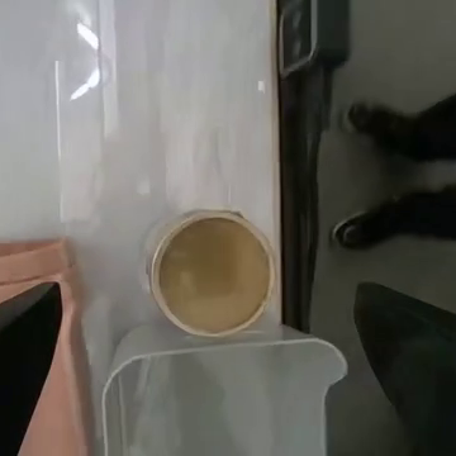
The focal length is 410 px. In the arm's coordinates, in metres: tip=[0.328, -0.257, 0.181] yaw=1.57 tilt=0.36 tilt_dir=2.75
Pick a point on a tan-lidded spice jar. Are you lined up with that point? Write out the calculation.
Tan-lidded spice jar: at (213, 274)
Spot straight below the gripper: (174, 270)
Error right in the image ≈ 0.018 m
Error up in the image ≈ -0.002 m
Image right, in the arm's axes = (cos(yaw), sin(yaw)) = (cos(1.57), sin(1.57)) = (0.001, 1.000)
Image up, in the arm's axes = (-sin(yaw), cos(yaw)) = (-1.000, 0.001)
Move = error right · image right + error up · image up = 0.018 · (0.001, 1.000) + (-0.002) · (-1.000, 0.001) = (0.002, 0.018) m
Target = tip + move = (0.328, -0.257) + (0.002, 0.018) = (0.330, -0.239) m
Length of the move = √(0.002² + 0.018²) = 0.018 m
Lined up (within 0.02 m)? 0.018 < 0.02, so yes
